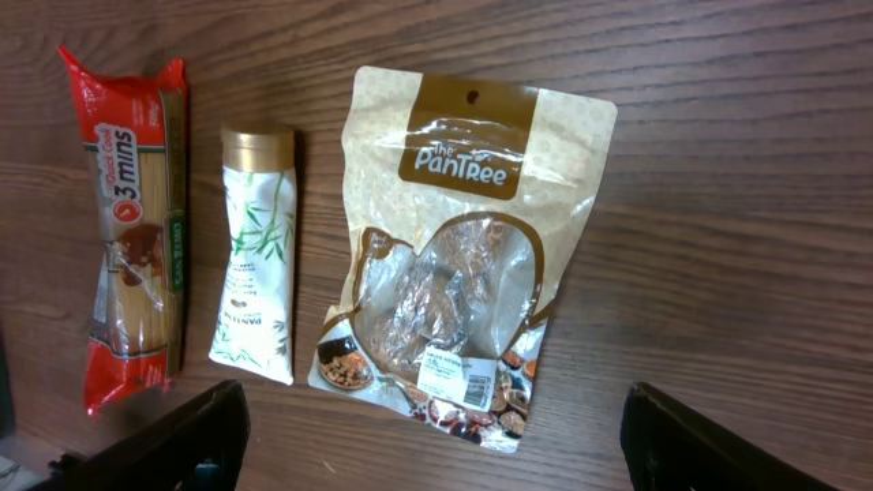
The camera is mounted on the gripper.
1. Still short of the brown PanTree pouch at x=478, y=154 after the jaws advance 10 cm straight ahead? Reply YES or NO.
YES
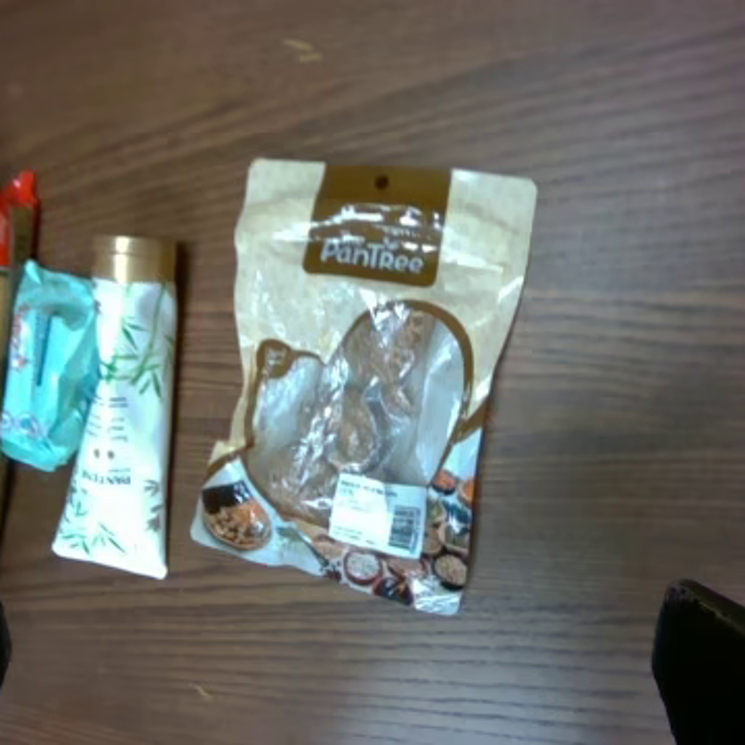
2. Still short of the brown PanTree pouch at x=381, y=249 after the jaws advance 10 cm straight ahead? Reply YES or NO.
YES
